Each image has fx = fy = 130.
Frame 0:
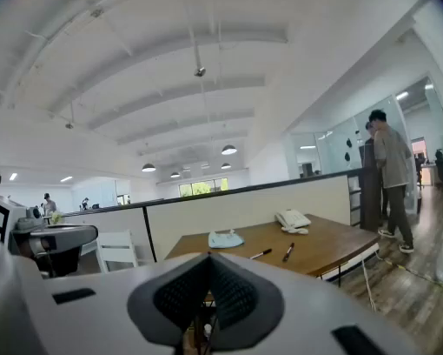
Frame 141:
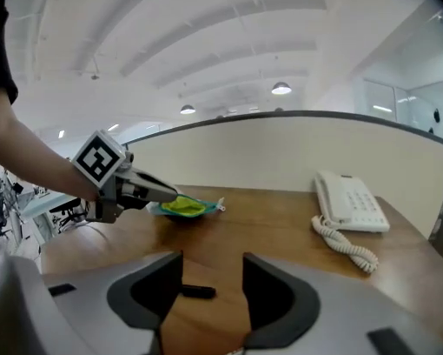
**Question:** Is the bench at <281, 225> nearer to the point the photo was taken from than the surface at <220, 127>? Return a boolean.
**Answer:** true

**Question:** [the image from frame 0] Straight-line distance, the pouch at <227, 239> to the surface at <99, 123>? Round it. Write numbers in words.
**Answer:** four hundred eighty centimetres

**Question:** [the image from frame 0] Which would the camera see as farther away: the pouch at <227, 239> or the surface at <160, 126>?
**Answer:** the surface at <160, 126>

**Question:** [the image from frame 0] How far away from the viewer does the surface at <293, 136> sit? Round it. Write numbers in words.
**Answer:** three hundred eighty-nine centimetres

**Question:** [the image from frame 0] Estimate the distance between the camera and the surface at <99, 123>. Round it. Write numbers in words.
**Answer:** two hundred ninety-one centimetres

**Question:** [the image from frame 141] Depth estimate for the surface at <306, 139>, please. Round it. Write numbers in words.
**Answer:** thirty-nine centimetres

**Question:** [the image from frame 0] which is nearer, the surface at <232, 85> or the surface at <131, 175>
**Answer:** the surface at <232, 85>

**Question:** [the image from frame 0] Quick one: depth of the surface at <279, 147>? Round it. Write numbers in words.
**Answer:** three hundred seventy-three centimetres

